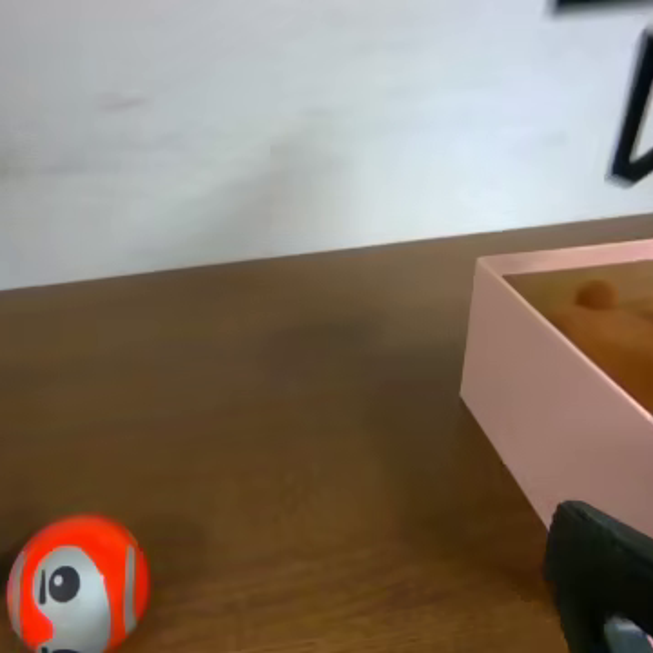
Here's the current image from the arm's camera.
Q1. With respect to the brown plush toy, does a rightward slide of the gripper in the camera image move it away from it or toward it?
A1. toward it

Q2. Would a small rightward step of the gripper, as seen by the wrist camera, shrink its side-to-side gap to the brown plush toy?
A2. yes

